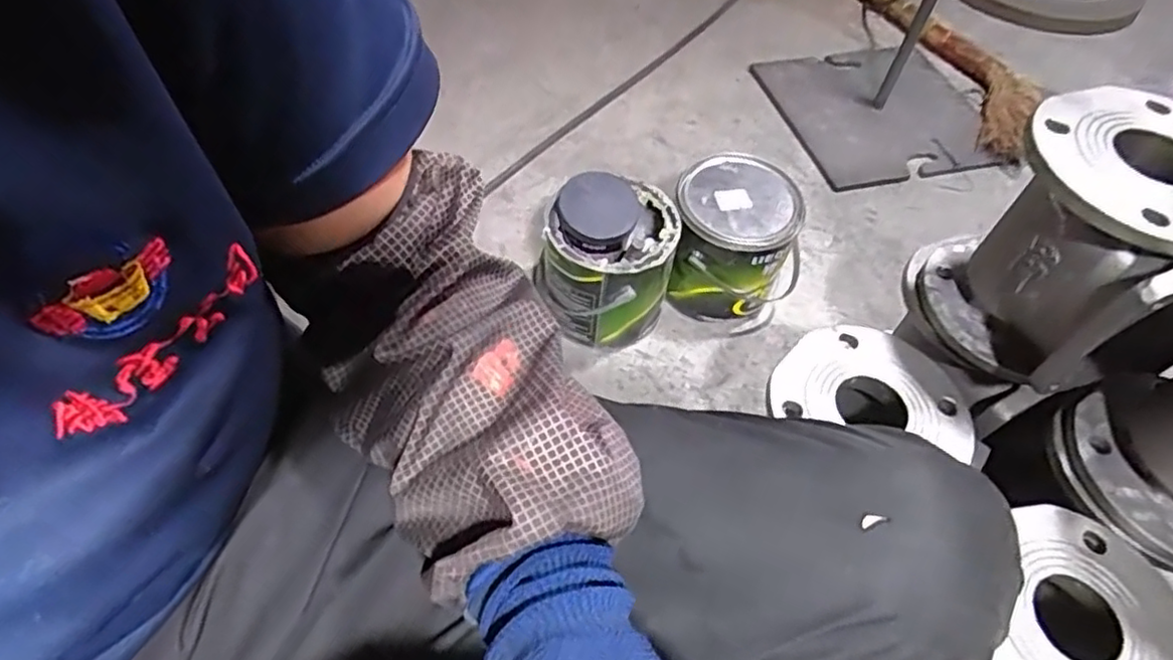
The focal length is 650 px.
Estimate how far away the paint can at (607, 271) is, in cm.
80.0
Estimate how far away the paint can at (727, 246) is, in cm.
83.6
